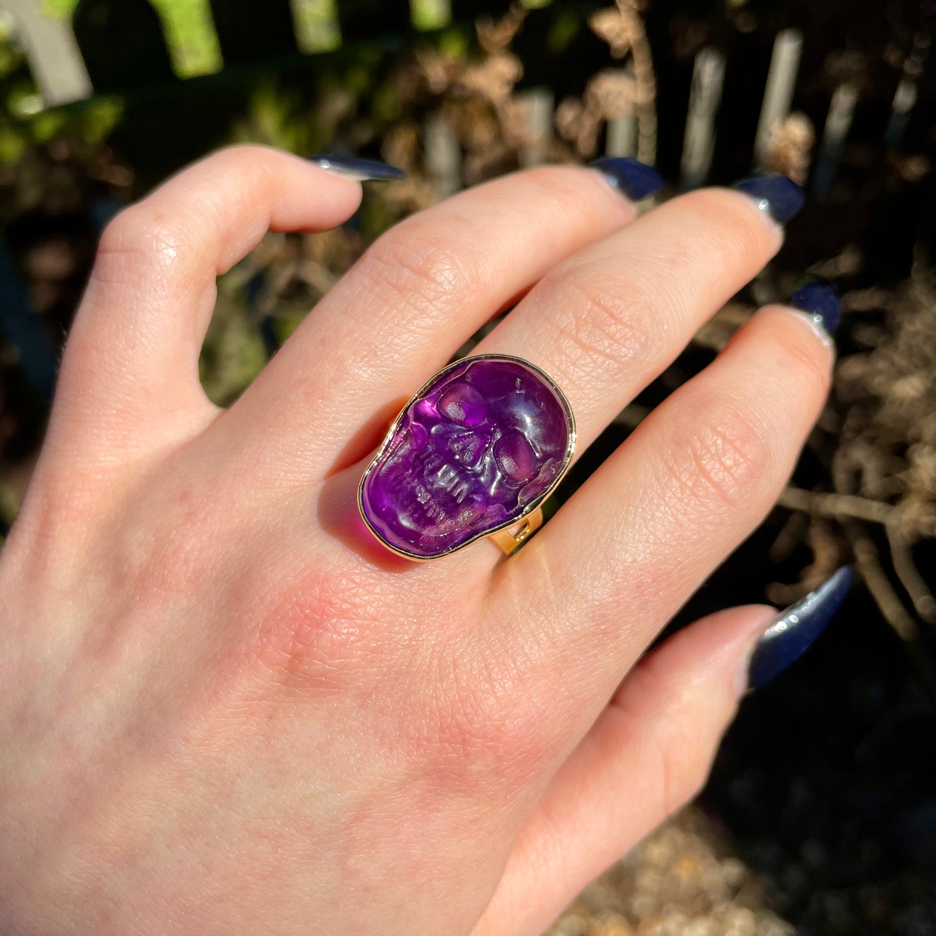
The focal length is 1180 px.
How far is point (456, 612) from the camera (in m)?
0.146
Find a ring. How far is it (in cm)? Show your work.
Location: (468, 460)
Edges: (378, 538), (554, 383)
Apparent span = √((554 − 378)² + (538 − 383)²) = 235 px
Physical span ≈ 2.8 cm
Depth = focal length × physical span ÷ apparent span = 1180 × 2.8 ÷ 235 = 14.1 cm
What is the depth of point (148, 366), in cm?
16.0
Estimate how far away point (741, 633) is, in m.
0.158
